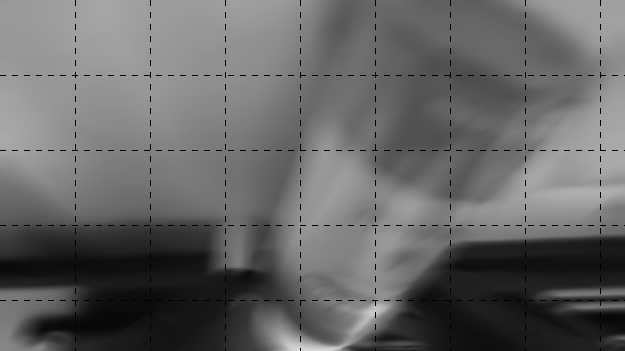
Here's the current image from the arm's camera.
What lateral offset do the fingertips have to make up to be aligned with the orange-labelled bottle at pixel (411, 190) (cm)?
1.0 right
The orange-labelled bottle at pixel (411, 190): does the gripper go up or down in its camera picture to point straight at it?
up
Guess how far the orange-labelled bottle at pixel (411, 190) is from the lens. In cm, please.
6.7
